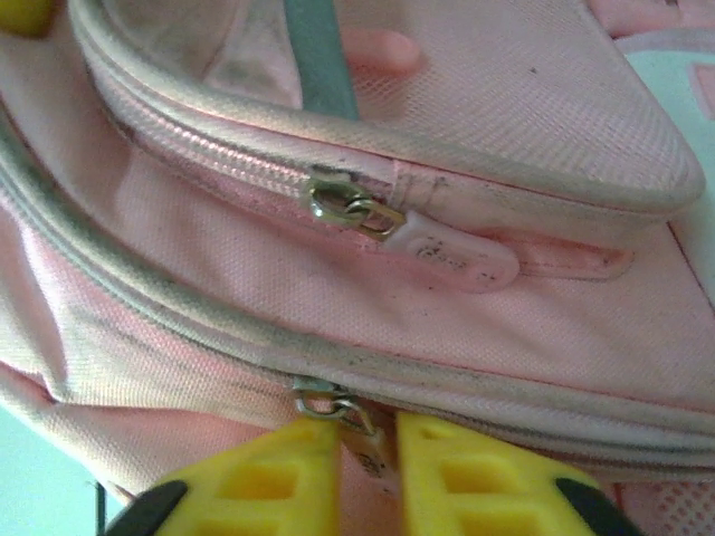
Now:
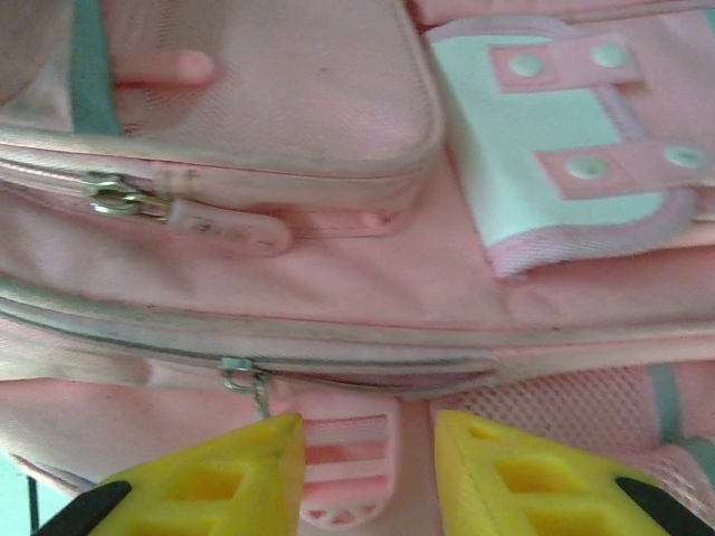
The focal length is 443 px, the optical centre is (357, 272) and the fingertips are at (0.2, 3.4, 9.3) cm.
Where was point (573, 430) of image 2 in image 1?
out of view
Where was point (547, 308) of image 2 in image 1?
out of view
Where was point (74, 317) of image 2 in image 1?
[269, 351]
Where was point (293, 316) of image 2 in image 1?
[521, 374]
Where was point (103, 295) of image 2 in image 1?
[301, 324]
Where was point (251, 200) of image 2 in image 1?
[494, 222]
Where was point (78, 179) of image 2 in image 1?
[297, 172]
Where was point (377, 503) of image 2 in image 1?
out of view
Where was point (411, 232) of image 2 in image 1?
[629, 280]
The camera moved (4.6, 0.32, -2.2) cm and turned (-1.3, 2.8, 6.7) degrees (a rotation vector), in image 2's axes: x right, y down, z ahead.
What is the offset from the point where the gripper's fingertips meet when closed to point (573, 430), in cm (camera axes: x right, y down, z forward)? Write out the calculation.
Match in image 1: out of view, so can't triangulate
Depth ≈ 13.3 cm
Right of the camera = (x - centre x) * depth / focal length = (573 - 357) * 13.3 / 443 = 6.5 cm
Down from the camera = (y - centre y) * depth / focal length = (430 - 272) * 13.3 / 443 = 4.7 cm
Offset = (right, down, depth) - fingertips = (6.5, 4.7, 13.3) - (0.2, 3.4, 9.3) = (6.3, 1.3, 4.0) cm
Is that point where the fingertips would close? no
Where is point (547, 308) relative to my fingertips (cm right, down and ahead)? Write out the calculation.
Match in image 1: out of view, so can't triangulate
Depth ≈ 13.1 cm
Right of the camera = (x - centre x) * depth / focal length = (547 - 357) * 13.1 / 443 = 5.6 cm
Down from the camera = (y - centre y) * depth / focal length = (308 - 272) * 13.1 / 443 = 1.1 cm
Offset = (right, down, depth) - fingertips = (5.6, 1.1, 13.1) - (0.2, 3.4, 9.3) = (5.4, -2.3, 3.8) cm
Is that point where the fingertips would close? no
